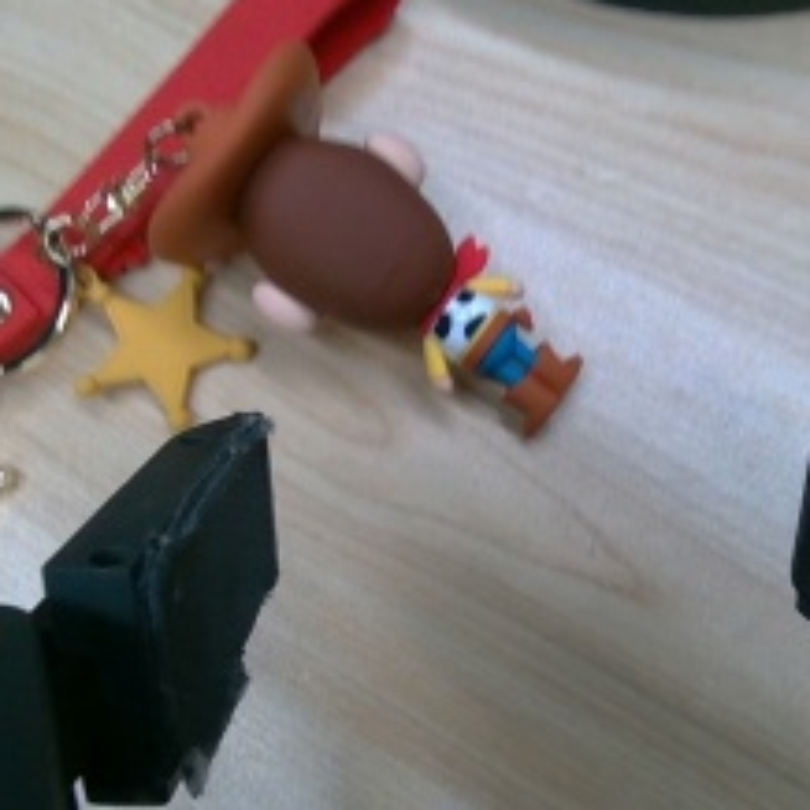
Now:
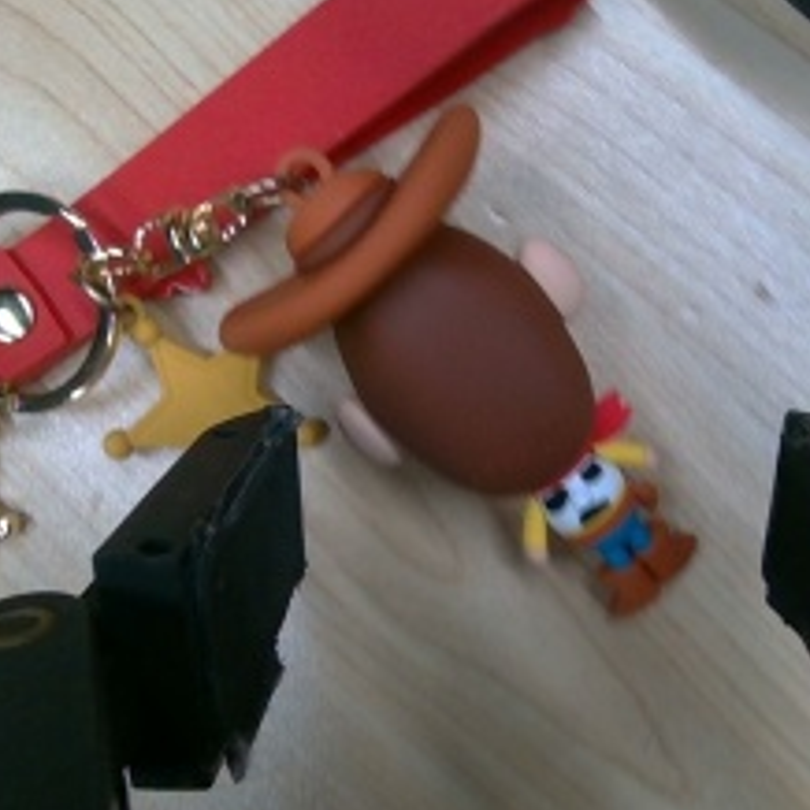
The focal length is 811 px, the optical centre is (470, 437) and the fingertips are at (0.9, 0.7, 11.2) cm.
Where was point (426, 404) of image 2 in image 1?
[311, 245]
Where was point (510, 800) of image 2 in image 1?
[483, 631]
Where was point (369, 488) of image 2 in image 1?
[300, 384]
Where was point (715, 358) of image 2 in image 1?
[559, 225]
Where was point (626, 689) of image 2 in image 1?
[559, 503]
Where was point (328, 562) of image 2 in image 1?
[277, 454]
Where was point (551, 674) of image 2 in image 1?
[490, 506]
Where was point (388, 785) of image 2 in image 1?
[365, 641]
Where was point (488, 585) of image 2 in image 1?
[416, 440]
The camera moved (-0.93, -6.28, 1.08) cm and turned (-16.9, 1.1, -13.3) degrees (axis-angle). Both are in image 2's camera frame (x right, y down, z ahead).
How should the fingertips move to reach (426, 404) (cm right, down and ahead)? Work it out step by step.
Match in image 1: (311, 245)
Lens distortion: small
With the camera's turn undone = (311, 245) rotated by (16.9, -1.1, 13.3) degrees = (358, -75)
Parallax in y = -75 - 404 = -479 px
Pixels from centre = -75 - 437 = -512 px
Depth = (focal length * move down - pixels from centre * move ahead) / parallax = (811 * (-6.28) - (-512) * 1.08) / (-479) = (-5093.08 - (-552.96)) / (-479) = -4540.12 / (-479) = 9.5 cm
Right of the camera = (x - centre x) * depth / focal length = (426 - 470) * 9.5 / 811 = -0.5 cm
Down from the camera = (y - centre y) * depth / focal length = (404 - 437) * 9.5 / 811 = -0.4 cm
Offset = (right, down, depth) - fingertips = (-0.5, -0.4, 9.5) - (0.9, 0.7, 11.2) = (-1.4, -1.1, -1.7) cm
Would the fingertips close on that exact spot? maybe
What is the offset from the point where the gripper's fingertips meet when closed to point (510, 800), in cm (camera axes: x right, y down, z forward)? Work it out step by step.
Match in image 1: (483, 631)
Lens distortion: small
With the camera's turn undone = (483, 631) rotated by (16.9, -1.1, 13.3) degrees = (451, 386)
Parallax in y = 386 - 800 = -414 px
Pixels from centre = 386 - 437 = -51 px
Depth = (focal length * move down - pixels from centre * move ahead) / parallax = (811 * (-6.28) - (-51) * 1.08) / (-414) = (-5093.08 - (-55.08)) / (-414) = -5038 / (-414) = 12.2 cm
Right of the camera = (x - centre x) * depth / focal length = (510 - 470) * 12.2 / 811 = 0.6 cm
Down from the camera = (y - centre y) * depth / focal length = (800 - 437) * 12.2 / 811 = 5.5 cm
Offset = (right, down, depth) - fingertips = (0.6, 5.5, 12.2) - (0.9, 0.7, 11.2) = (-0.3, 4.8, 1.0) cm
Would the fingertips close on that exact spot? no
